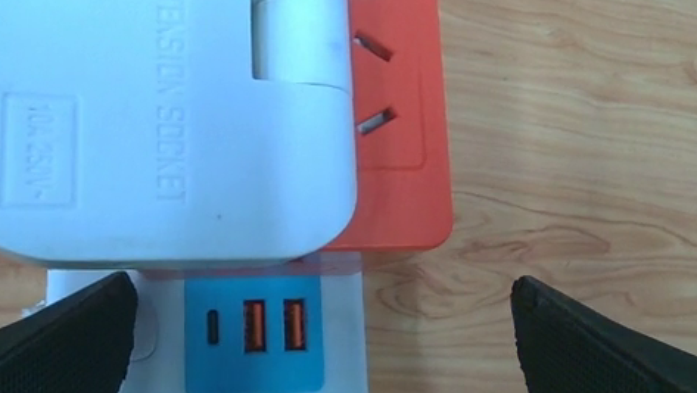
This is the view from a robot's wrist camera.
How much distance separates the camera from the spot at pixel (224, 358)? 15.3 cm
Please report the distance between the lens and the spot at pixel (373, 102). 11.0 cm
what is the distance from camera to the spot at pixel (573, 178) minus the distance to the spot at pixel (417, 19) 10.4 cm
